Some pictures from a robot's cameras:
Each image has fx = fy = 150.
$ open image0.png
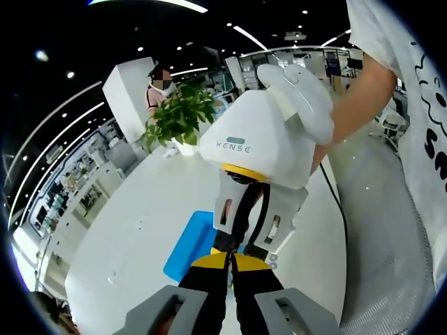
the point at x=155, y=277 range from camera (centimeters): 28.0
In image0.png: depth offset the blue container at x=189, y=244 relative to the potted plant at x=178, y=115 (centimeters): -22.9
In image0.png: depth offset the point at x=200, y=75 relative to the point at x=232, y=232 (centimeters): 408.7
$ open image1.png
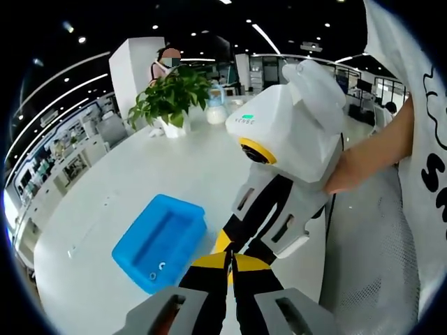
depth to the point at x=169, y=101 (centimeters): 44.3
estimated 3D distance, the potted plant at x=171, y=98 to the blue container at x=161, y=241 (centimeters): 47.5
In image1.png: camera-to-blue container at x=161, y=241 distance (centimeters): 25.6
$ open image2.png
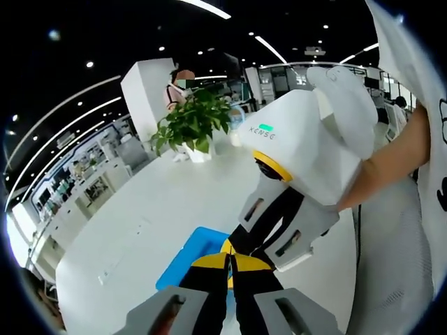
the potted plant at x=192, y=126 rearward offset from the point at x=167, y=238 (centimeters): 14.7
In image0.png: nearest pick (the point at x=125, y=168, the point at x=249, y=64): point at x=125, y=168
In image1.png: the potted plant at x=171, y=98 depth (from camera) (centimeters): 45.0
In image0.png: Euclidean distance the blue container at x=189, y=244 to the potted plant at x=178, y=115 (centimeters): 48.7
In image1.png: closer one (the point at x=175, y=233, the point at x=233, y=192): point at x=175, y=233
